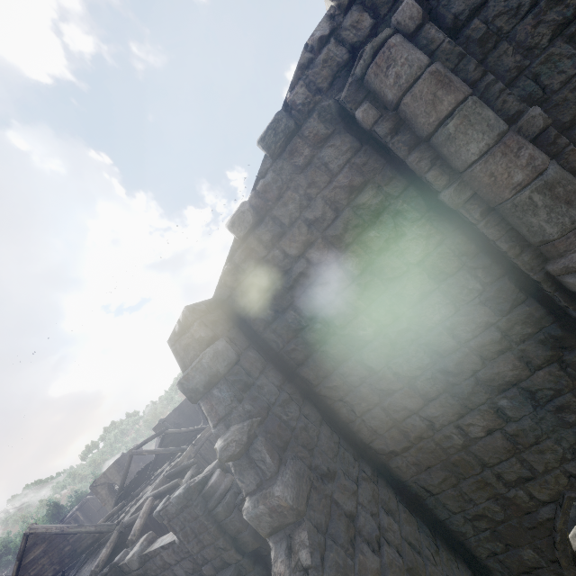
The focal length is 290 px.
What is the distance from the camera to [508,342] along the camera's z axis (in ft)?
14.3

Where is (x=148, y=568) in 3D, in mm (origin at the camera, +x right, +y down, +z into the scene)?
(-4062, 8137, 8359)

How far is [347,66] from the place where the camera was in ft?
13.9

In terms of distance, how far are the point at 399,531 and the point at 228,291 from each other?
492cm

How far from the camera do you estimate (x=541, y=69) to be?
363 centimetres

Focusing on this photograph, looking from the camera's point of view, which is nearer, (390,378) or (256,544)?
(390,378)

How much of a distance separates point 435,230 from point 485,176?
0.96 m

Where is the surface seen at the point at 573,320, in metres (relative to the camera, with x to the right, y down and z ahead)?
(4.03, 0.46, 4.06)

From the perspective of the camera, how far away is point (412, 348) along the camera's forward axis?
4789 millimetres

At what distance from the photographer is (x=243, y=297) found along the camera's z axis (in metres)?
5.52

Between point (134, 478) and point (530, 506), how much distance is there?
31.9 meters

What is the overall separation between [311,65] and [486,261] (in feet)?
12.9

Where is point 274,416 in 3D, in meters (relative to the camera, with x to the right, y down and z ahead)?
(-0.22, 2.02, 4.53)

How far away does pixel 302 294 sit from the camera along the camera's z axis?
516cm

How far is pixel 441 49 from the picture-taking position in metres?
3.64

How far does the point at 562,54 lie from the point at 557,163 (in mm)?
1392

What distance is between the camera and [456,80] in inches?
138

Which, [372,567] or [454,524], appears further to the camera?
[454,524]

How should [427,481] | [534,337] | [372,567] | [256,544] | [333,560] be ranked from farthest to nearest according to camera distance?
[256,544] → [427,481] → [534,337] → [372,567] → [333,560]

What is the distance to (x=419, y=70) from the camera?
138 inches

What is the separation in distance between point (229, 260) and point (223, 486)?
5.57 m

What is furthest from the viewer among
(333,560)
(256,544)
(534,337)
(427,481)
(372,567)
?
(256,544)
